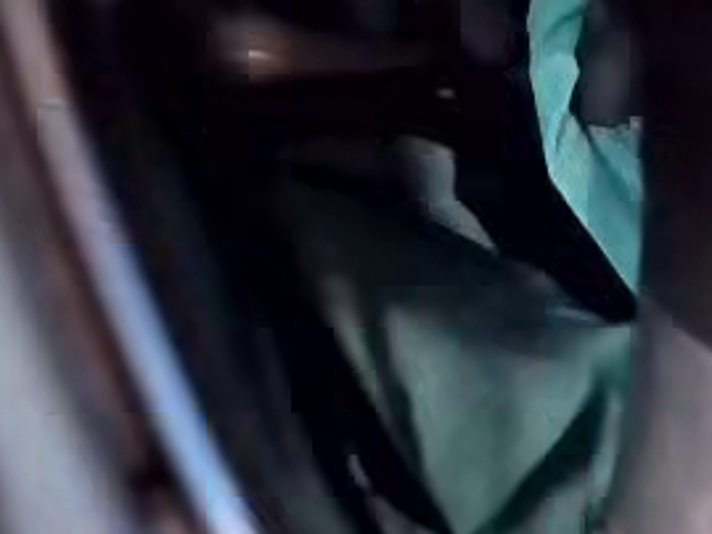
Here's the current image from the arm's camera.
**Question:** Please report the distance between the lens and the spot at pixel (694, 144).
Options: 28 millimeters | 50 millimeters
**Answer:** 50 millimeters

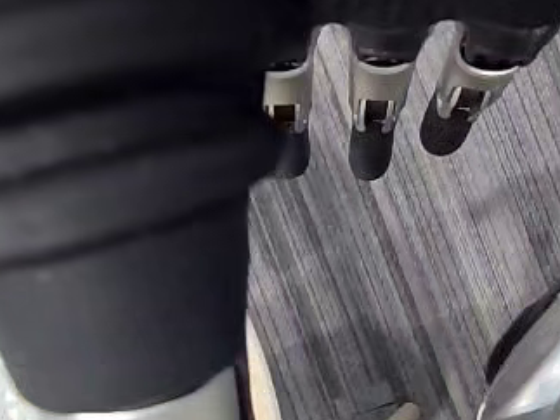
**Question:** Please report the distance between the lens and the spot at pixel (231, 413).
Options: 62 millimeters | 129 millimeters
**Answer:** 62 millimeters

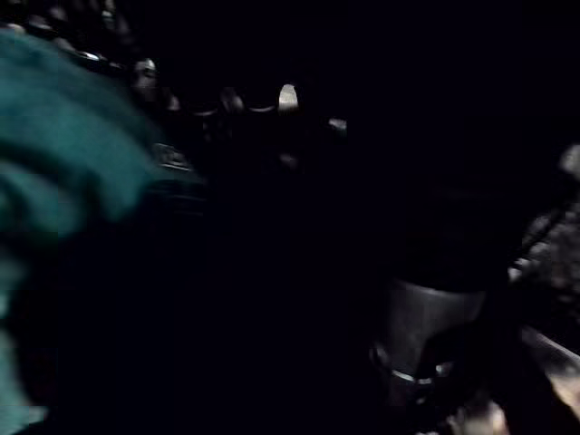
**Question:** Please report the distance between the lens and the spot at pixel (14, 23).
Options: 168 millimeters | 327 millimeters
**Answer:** 168 millimeters

